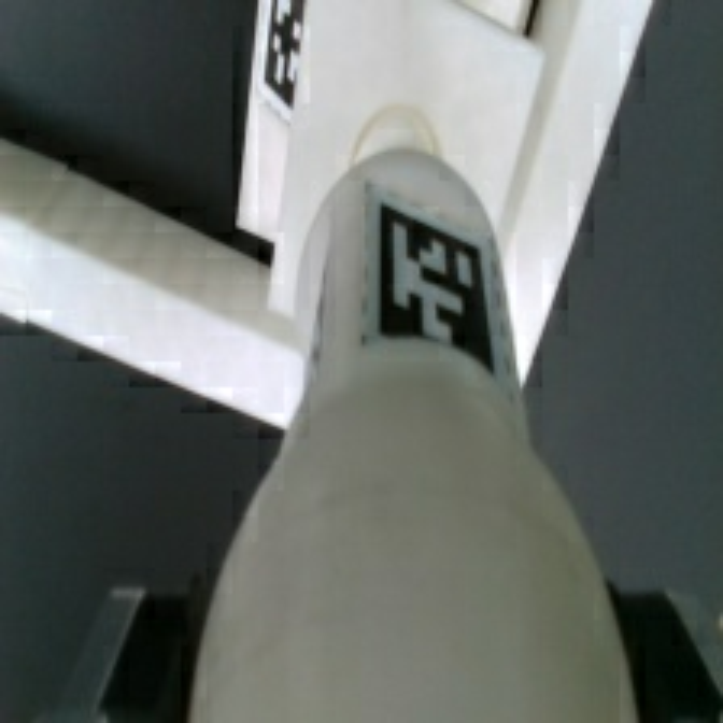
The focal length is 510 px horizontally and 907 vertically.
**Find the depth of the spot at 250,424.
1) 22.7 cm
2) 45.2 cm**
1)

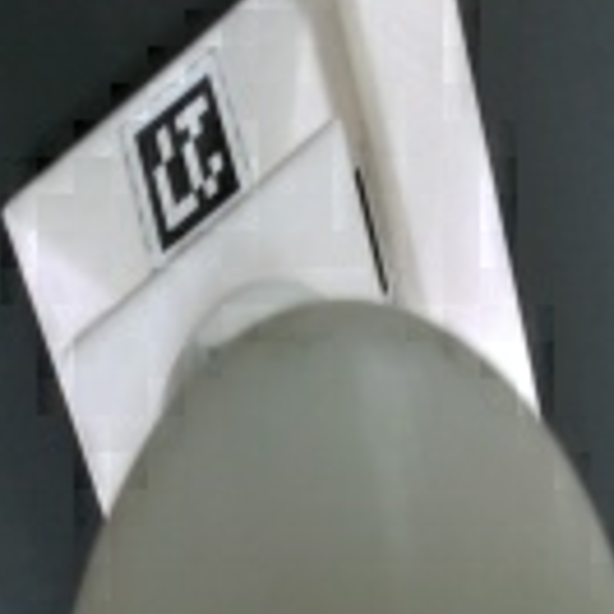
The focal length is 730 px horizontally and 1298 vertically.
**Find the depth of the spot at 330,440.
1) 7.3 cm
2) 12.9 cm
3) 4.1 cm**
1)

